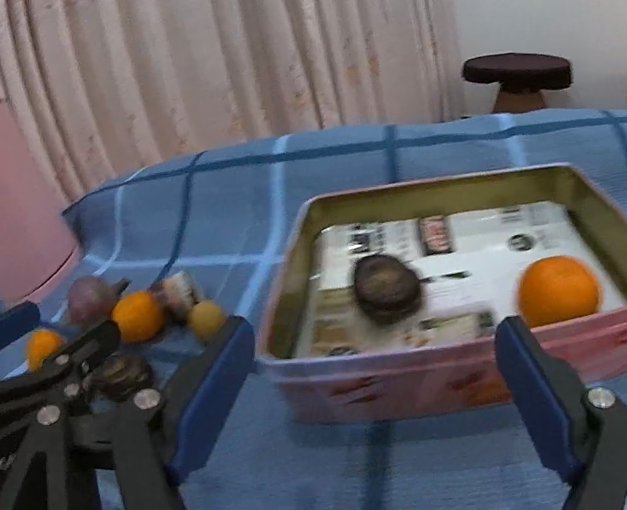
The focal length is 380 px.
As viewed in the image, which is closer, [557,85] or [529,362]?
[529,362]

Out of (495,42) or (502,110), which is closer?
(502,110)

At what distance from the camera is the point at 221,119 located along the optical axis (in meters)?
1.206

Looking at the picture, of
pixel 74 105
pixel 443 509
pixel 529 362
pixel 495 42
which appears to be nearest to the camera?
pixel 529 362

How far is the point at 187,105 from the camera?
1130mm

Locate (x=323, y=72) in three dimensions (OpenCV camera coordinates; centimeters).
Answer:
(2.2, -72.4, 138.7)

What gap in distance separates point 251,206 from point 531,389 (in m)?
0.301

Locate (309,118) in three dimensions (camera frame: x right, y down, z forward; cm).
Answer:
(-2.3, -52.2, 138.8)

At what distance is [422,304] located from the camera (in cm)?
22.2

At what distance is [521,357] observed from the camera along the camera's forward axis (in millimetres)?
85

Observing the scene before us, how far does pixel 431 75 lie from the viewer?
6.562ft

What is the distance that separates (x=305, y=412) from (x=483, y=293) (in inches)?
4.99

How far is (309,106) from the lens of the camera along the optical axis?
1.368 m

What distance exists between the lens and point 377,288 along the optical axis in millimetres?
206

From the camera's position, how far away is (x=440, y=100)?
2.133m

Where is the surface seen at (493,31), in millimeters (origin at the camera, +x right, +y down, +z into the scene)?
(1114, -1428, 1907)

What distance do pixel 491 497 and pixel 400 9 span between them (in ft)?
7.033

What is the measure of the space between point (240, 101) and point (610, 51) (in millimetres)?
2119

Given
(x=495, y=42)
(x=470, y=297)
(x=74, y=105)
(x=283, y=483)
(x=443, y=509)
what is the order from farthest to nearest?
(x=495, y=42) > (x=74, y=105) > (x=470, y=297) > (x=283, y=483) > (x=443, y=509)

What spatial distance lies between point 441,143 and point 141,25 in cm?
106.7

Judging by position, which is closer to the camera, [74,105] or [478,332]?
[478,332]

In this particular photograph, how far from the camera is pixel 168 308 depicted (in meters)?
0.251

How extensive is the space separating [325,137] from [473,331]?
0.737ft
